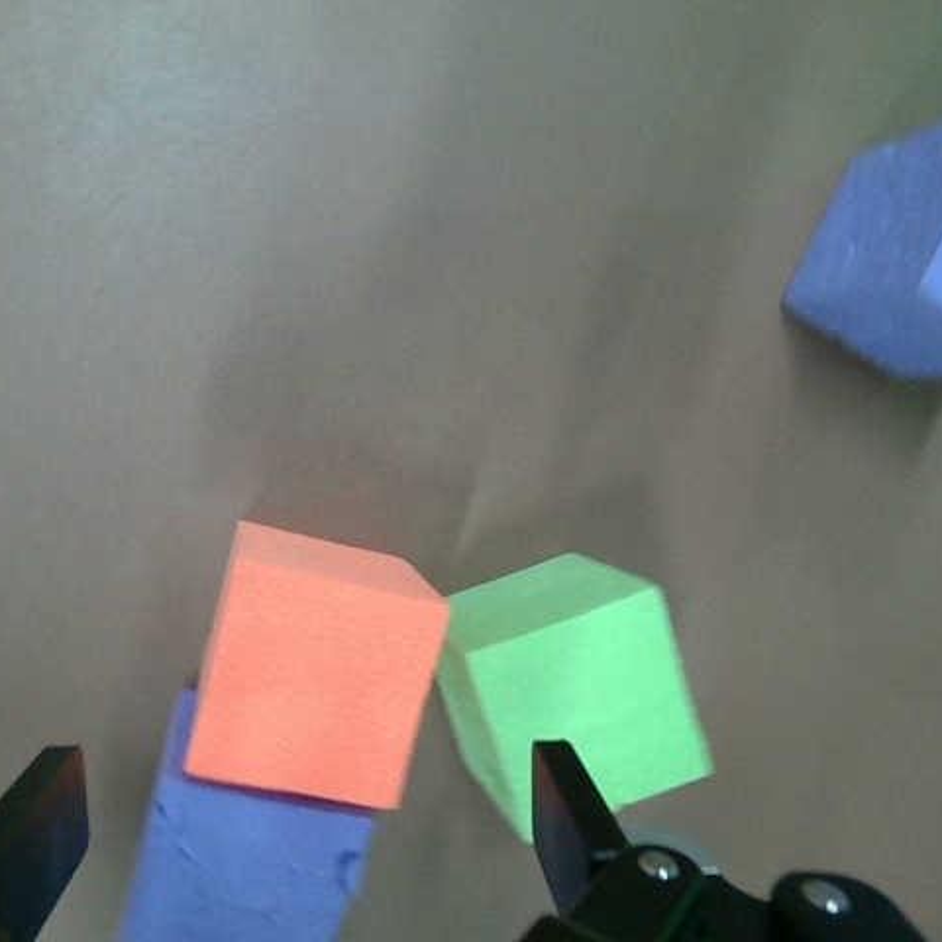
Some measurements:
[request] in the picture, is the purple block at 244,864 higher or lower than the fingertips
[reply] Lower.
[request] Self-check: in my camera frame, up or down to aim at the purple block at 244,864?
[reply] Down.
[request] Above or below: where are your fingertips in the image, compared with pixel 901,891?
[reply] Above.
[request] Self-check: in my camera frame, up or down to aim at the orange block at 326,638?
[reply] Up.
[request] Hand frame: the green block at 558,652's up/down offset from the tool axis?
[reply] Up 0.004 meters.
